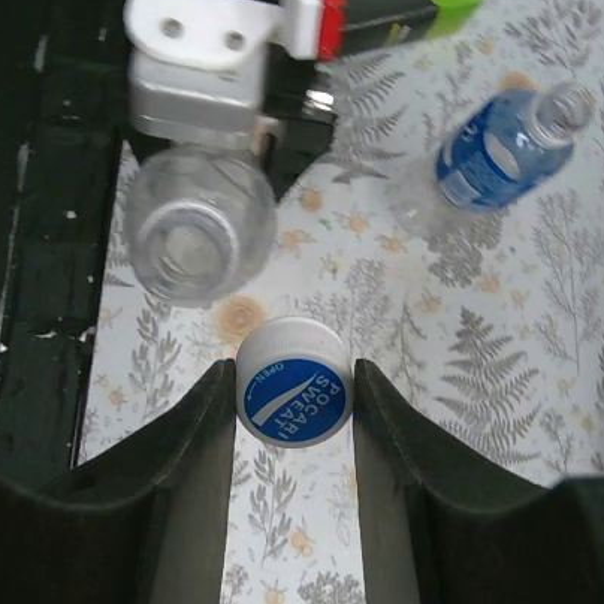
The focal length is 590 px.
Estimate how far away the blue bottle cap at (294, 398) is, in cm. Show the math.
Actual size ≈ 3.2 cm
Opposite edges: (294, 317), (294, 447)
Size in pixels = 447 - 317 = 130 px
Depth = focal length × actual size / size in pixels = 590 × 3.2 / 130 = 14.5 cm
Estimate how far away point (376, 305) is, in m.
0.493
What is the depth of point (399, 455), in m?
0.086
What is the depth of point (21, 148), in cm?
45.0
